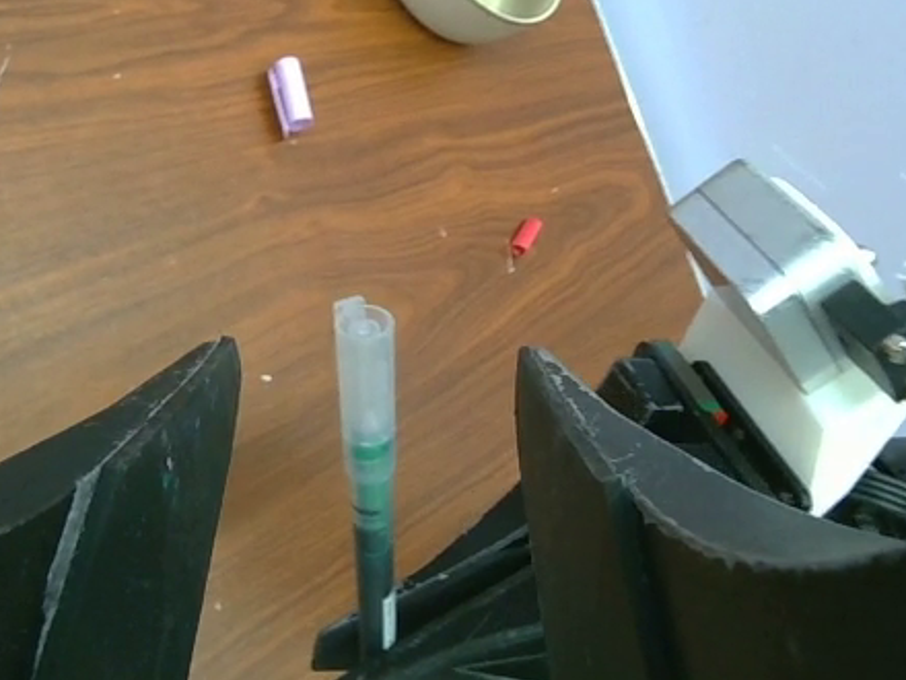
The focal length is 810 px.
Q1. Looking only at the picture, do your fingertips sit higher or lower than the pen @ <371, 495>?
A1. higher

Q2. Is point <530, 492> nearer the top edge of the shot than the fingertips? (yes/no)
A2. no

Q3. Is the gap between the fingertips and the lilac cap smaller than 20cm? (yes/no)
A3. no

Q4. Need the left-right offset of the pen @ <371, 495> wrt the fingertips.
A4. 0.2cm to the left

